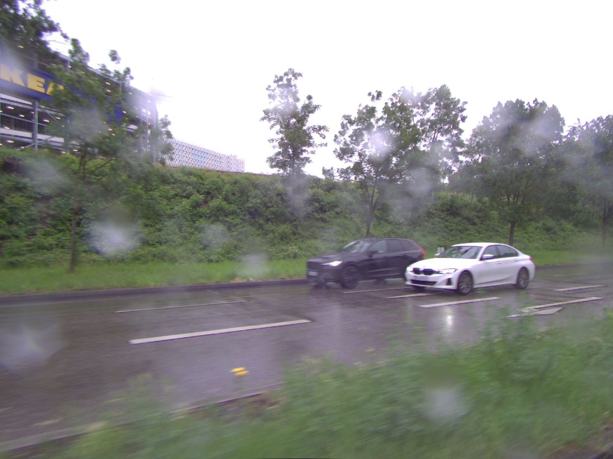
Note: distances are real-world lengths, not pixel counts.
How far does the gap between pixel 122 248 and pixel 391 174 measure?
1340 centimetres

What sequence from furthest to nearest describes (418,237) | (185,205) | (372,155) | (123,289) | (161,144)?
(418,237) → (185,205) → (372,155) → (161,144) → (123,289)

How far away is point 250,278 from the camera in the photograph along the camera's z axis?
13.0 m

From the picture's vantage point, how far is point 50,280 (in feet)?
36.6

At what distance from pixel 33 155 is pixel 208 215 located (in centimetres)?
1080

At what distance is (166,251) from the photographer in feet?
59.6

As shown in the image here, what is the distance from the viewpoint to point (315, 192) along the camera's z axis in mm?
29794

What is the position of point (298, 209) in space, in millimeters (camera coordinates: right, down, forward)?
(-611, -1351, 26905)

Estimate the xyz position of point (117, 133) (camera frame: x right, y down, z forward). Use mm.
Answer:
(-7863, -3842, 15597)

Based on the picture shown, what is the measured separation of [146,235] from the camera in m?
19.5

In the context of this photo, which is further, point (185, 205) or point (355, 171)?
point (185, 205)

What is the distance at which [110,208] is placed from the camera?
789 inches

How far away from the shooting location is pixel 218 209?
2359 cm

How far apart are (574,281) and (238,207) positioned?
19.0m

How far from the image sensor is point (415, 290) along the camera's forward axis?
35.9 feet

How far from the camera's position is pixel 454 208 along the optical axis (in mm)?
37653

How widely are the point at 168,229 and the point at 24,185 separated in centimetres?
771

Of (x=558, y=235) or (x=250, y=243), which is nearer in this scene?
(x=250, y=243)

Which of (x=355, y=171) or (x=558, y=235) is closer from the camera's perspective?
(x=355, y=171)

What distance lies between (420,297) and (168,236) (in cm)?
1504

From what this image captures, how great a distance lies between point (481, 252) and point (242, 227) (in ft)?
50.2

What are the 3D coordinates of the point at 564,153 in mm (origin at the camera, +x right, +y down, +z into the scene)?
(16194, -4571, 24082)

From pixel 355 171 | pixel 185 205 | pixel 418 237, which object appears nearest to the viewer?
pixel 355 171
